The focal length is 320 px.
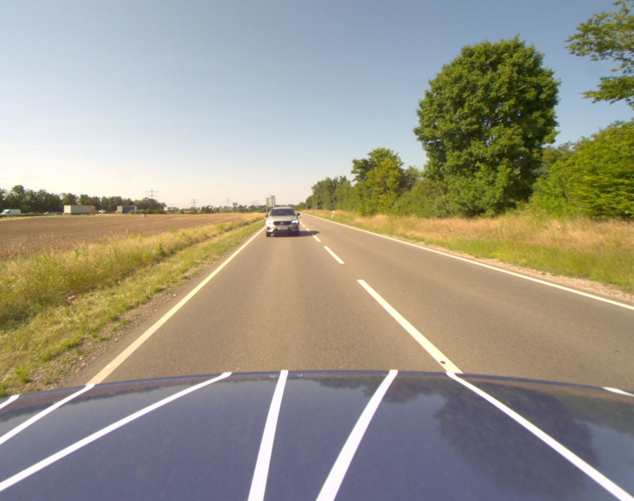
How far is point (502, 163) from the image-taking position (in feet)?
48.0

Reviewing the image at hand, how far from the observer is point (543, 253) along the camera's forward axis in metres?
8.83

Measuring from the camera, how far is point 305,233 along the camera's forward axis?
20.5 metres

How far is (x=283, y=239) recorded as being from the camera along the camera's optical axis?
16.9 m

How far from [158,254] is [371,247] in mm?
7983

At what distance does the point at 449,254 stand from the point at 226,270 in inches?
285

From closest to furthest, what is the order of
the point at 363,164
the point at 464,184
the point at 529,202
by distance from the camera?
the point at 529,202 < the point at 464,184 < the point at 363,164

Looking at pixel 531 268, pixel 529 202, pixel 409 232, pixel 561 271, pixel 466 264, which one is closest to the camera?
pixel 561 271

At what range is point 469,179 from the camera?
1584cm

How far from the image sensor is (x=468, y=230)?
15343 mm

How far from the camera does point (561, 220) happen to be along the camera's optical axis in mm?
11938

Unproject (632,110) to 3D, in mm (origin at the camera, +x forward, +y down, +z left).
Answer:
(8486, -3524, -7734)

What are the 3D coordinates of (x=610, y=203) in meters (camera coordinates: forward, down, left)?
(10.42, -1.46, -8.57)

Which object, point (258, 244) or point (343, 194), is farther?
point (343, 194)

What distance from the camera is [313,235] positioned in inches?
748

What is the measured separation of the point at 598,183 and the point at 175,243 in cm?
1490

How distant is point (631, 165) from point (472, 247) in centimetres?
437

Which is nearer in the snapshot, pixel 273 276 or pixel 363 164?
pixel 273 276

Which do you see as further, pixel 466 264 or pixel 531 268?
pixel 466 264

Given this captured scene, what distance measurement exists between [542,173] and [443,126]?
4.43 metres

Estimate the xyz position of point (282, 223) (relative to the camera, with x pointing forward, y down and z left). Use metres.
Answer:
(17.13, -1.51, 1.93)

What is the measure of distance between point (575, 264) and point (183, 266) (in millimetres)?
9739

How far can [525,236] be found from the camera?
1217 centimetres
